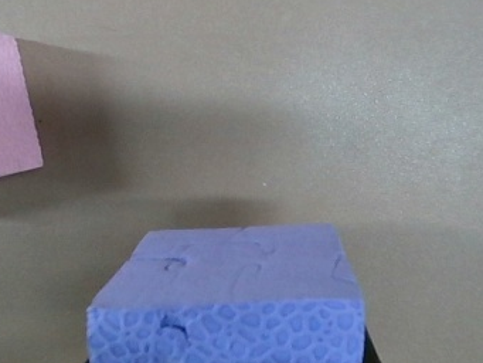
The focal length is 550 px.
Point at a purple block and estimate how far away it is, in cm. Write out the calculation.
Pixel: (227, 331)
Edge pixels: (89, 348), (363, 348)
Size in the image = 363 - 89 = 274 px
True size: about 5.9 cm
Depth = focal length * true size / size in the image = 550 * 5.9 / 274 = 11.8 cm
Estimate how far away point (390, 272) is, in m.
0.243
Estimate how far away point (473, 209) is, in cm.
24.2
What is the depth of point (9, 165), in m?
0.212
